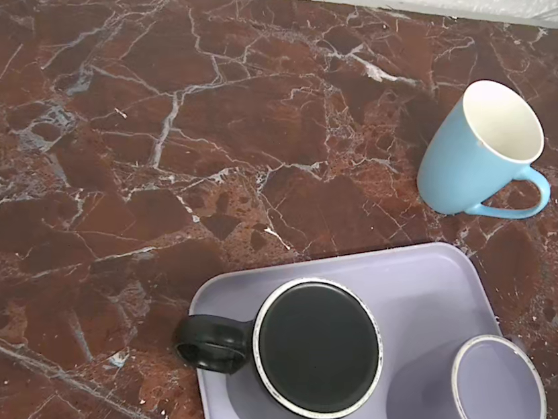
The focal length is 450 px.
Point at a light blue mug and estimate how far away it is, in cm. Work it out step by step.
Location: (458, 161)
Endpoints: (430, 144), (540, 152)
Size in pixels = √((540 − 430)² + (152 − 144)²) = 110 px
Actual size ≈ 9.5 cm
Distance = focal length × actual size ÷ size in pixels = 450 × 9.5 ÷ 110 = 38.9 cm
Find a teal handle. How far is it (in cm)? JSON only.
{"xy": [529, 172], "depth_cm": 39.4}
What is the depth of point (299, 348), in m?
0.26
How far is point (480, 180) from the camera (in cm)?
40.6
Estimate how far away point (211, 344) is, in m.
0.26
